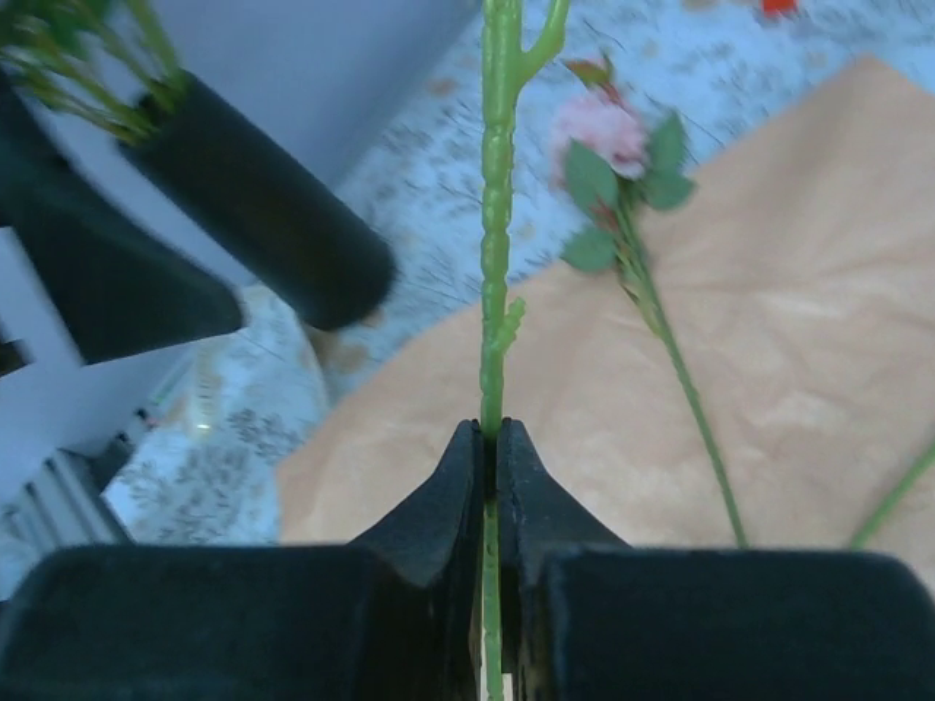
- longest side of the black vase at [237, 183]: 0.208 m.
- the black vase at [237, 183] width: 0.080 m.
